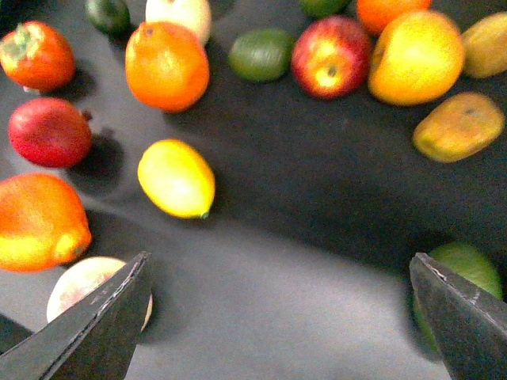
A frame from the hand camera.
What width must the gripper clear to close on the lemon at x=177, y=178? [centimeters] 7.9cm
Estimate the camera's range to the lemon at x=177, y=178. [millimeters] 286mm
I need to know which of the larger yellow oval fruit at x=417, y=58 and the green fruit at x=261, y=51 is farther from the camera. the green fruit
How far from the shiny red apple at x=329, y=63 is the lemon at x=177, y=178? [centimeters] 18.7cm
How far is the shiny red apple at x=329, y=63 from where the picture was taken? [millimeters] 312mm
